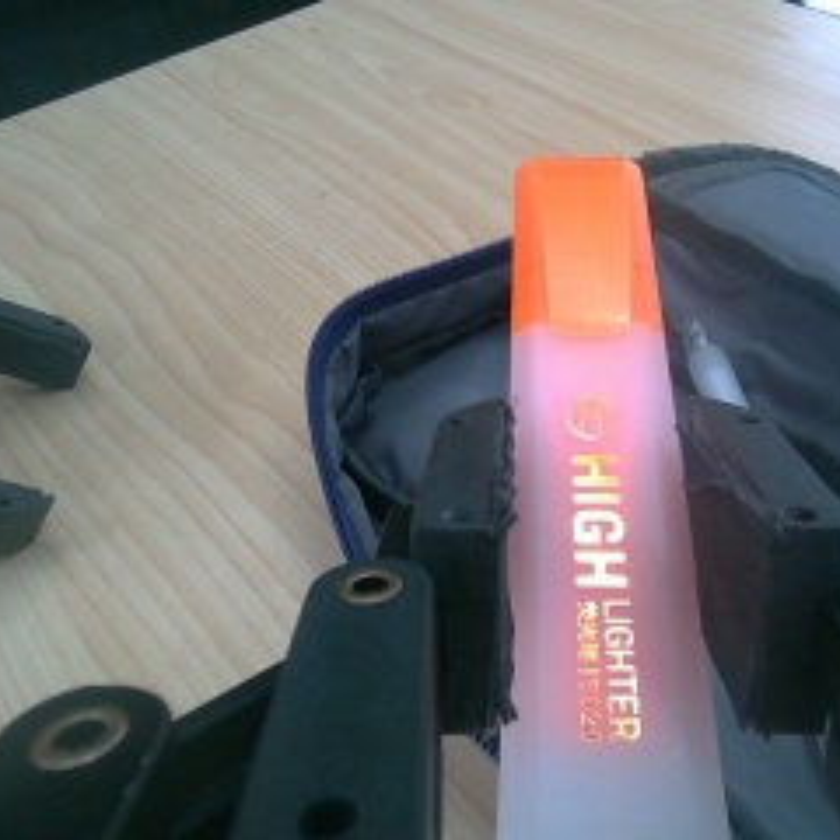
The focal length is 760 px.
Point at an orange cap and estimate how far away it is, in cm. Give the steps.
Location: (582, 288)
Opposite edges: (516, 246), (649, 246)
Size in pixels = 649 - 516 = 133 px
True size ≈ 2.2 cm
Depth = focal length × true size / size in pixels = 760 × 2.2 / 133 = 12.6 cm
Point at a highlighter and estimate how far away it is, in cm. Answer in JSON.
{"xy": [610, 761], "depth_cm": 7.7}
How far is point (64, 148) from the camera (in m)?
0.358
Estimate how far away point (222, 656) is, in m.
0.189
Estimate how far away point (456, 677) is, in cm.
7.7
